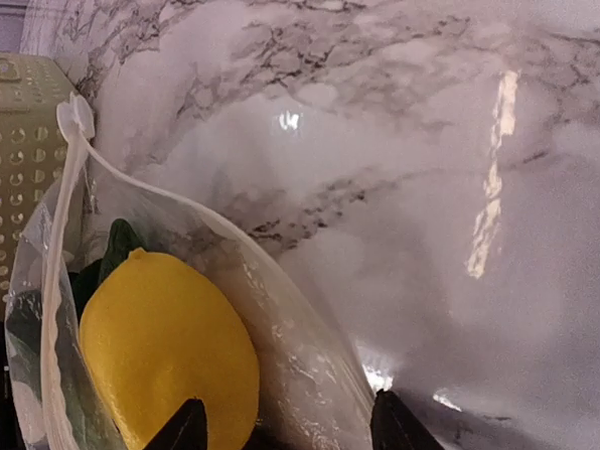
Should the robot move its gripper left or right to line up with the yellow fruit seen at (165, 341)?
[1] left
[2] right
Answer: [1]
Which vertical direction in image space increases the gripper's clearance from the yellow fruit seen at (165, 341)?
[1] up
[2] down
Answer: [2]
